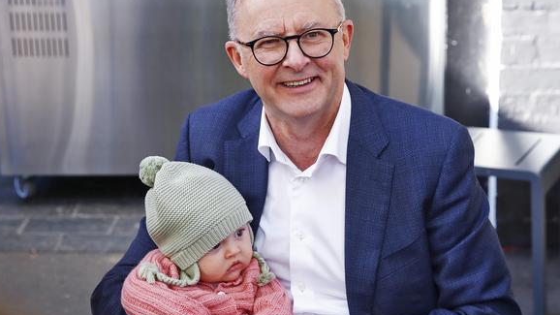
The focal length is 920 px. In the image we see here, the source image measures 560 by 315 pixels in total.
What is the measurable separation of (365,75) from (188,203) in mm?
3101

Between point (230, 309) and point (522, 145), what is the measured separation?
2.20 meters

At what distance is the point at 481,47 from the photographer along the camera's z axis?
14.9 feet

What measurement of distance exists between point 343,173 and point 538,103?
7.72 ft

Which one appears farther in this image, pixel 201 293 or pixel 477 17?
pixel 477 17

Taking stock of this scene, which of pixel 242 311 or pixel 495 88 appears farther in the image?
pixel 495 88

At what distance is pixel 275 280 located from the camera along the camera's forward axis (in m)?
2.24

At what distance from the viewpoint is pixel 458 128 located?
2.15 meters

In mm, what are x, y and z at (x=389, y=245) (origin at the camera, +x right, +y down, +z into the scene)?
(251, 202, 2116)

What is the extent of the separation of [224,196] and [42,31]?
3.17 metres

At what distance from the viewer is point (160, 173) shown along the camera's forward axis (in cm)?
220

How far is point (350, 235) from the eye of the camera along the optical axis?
2.15 meters

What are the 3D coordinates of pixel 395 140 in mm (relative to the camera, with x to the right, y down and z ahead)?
(274, -41, 2187)

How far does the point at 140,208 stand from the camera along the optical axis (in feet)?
17.4

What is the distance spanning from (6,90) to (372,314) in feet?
11.6

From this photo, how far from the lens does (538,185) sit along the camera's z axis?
3605 millimetres

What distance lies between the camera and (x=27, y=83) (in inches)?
202

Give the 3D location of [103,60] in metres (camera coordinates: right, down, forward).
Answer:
(-0.97, -0.53, 5.06)

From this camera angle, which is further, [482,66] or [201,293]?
[482,66]

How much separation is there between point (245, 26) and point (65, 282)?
253 cm

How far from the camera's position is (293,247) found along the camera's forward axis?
7.36ft
